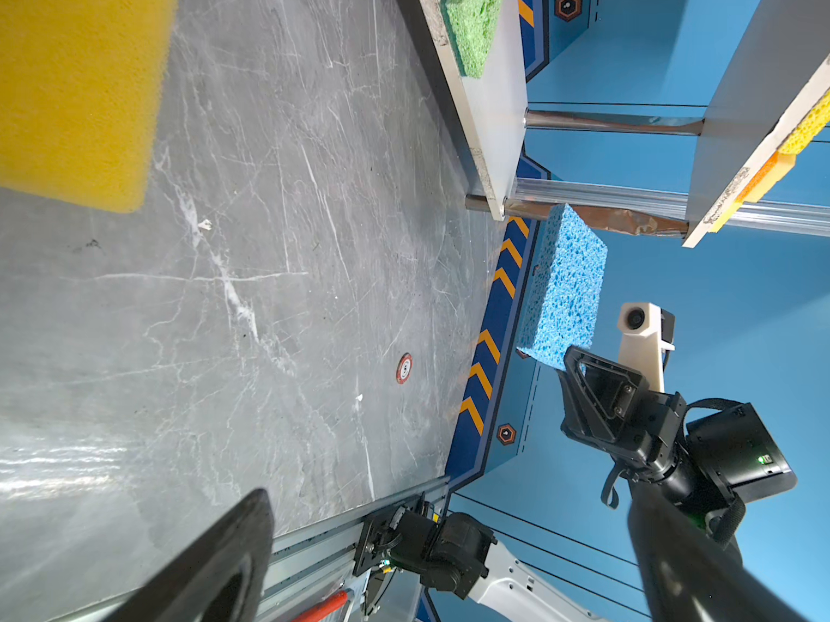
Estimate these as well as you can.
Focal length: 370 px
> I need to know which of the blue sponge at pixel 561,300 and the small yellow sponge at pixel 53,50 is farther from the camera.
The blue sponge.
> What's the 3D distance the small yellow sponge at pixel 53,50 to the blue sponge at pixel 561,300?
29.7 cm.
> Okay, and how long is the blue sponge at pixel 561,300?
12.1 cm.
